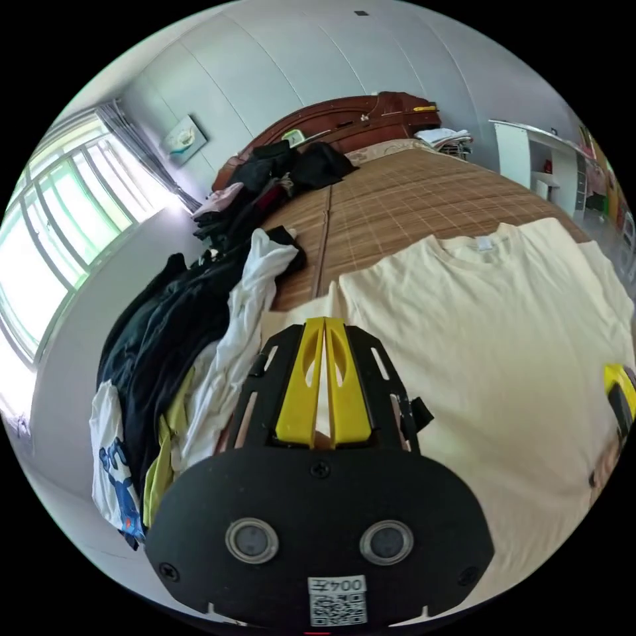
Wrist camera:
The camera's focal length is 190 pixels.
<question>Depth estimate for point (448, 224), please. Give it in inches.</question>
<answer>Roughly 13.5 inches</answer>
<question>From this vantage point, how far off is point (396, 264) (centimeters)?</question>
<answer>Roughly 32.6 centimeters</answer>
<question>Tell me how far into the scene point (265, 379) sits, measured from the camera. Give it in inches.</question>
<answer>Roughly 3.2 inches</answer>
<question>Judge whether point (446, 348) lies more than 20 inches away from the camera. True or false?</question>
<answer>False</answer>
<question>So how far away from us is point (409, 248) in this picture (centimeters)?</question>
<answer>Roughly 33.4 centimeters</answer>
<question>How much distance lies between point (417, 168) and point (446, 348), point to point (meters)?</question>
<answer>Roughly 0.985 meters</answer>
